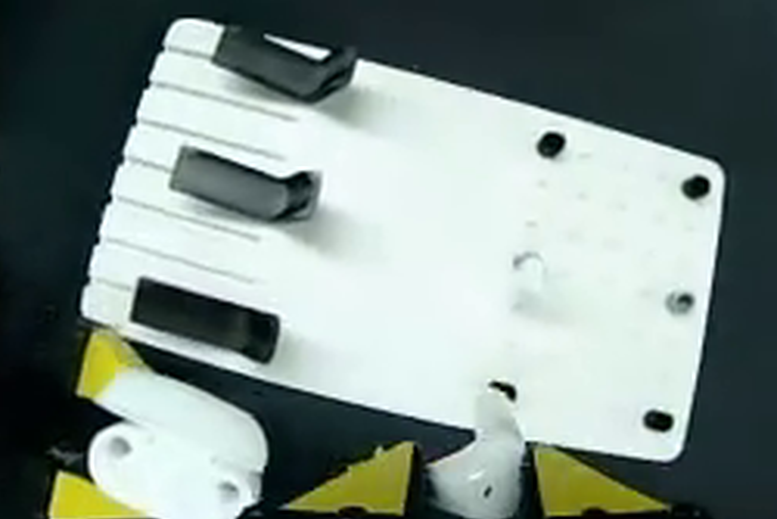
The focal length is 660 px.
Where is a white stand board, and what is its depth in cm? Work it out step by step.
Pixel: (458, 262)
Endpoints: (373, 406), (458, 87)
Span in the image = sqrt((458 - 373)^2 + (406 - 87)^2) = 330 px
Real span: about 15.6 cm
Depth = focal length * real span / span in the image = 660 * 15.6 / 330 = 31.2 cm
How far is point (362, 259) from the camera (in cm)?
29.4
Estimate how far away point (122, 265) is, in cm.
27.3
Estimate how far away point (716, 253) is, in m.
0.334
